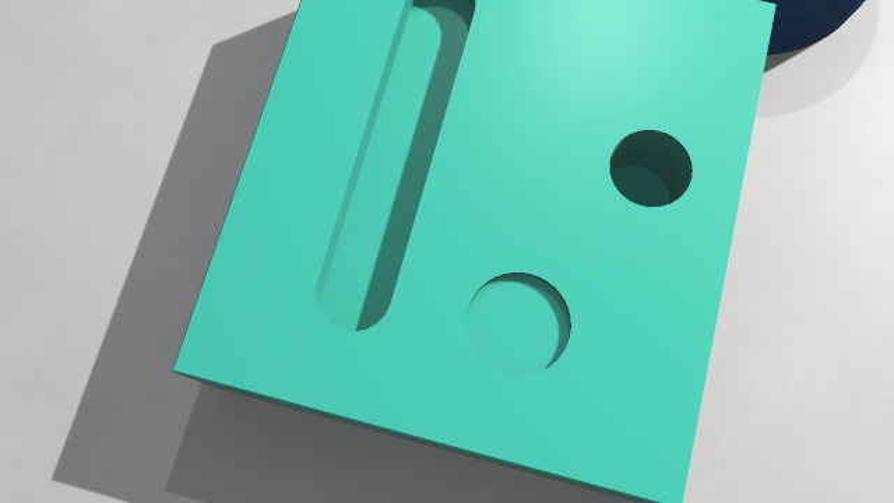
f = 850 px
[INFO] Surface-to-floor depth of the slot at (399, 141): 0.4 in
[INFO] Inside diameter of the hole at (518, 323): 1.2 in
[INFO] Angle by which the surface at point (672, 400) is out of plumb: 90°
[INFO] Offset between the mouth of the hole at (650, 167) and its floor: 1.2 in
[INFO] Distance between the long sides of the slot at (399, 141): 0.9 in
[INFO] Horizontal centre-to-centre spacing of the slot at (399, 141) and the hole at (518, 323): 2.6 in
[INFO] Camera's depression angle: 75°
